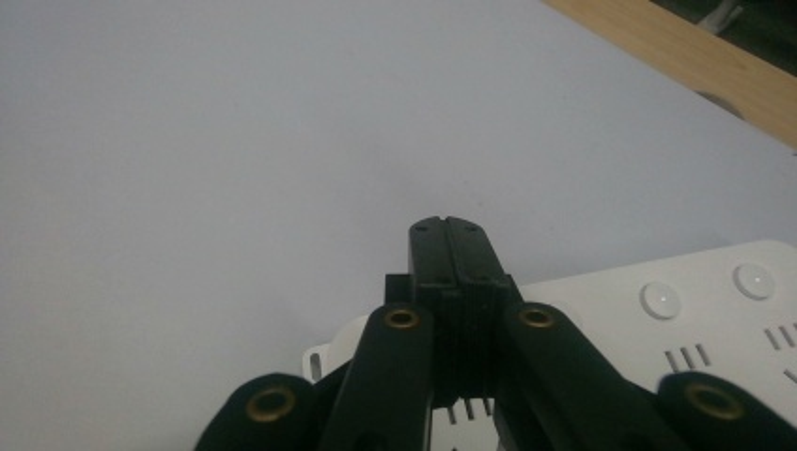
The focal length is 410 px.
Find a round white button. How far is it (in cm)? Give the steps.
Position in the image: (660, 297)
Edge pixels: (641, 300), (679, 300)
Apparent size = 679 − 641 = 38 px
Actual size ≈ 1.5 cm
Distance from the camera = focal length × actual size ÷ apparent size = 410 × 1.5 ÷ 38 = 16.2 cm
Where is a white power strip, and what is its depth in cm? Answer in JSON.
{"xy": [696, 311], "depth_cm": 15.9}
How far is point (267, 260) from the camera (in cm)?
19.7
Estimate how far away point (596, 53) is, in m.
0.273
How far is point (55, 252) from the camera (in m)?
0.195
